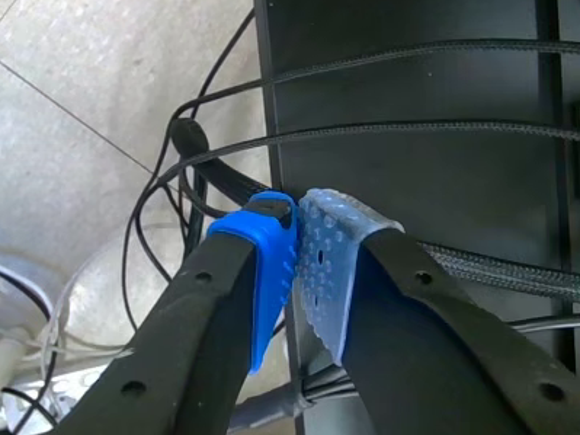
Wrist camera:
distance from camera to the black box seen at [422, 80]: 30.3 cm
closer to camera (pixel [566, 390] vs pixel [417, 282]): pixel [566, 390]
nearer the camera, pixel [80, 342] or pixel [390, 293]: pixel [390, 293]
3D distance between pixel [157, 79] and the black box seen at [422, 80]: 52.9 cm
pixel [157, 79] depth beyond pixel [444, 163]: 44.3 cm
